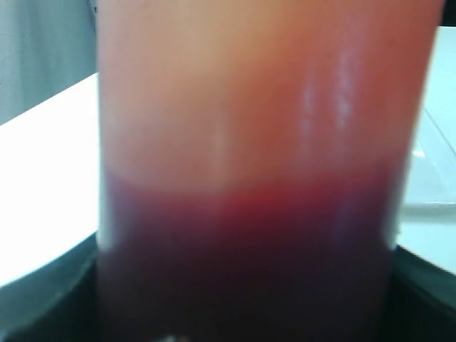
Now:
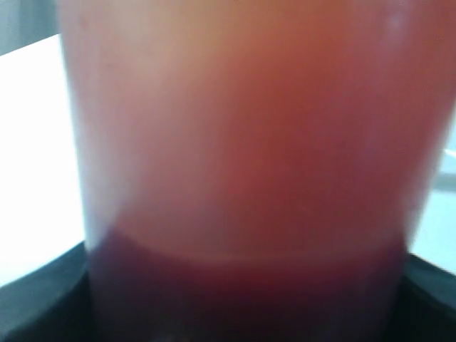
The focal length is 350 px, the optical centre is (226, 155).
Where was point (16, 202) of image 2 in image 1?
[30, 266]
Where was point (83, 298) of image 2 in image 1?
on the gripper
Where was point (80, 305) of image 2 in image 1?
on the gripper
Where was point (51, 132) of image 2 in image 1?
[58, 192]
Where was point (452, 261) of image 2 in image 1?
hidden
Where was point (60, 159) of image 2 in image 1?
[67, 218]
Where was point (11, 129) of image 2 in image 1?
[21, 193]
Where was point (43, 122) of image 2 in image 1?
[49, 182]
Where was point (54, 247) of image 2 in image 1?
hidden
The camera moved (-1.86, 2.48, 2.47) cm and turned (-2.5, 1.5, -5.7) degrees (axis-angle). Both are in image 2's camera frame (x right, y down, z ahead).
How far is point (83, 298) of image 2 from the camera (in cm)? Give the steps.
Match in image 1: it moves with the camera, so can't triangulate
Depth by eye ≈ 7.7 cm
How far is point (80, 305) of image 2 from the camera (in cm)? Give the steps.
Match in image 1: it moves with the camera, so can't triangulate
Depth by eye ≈ 7.6 cm
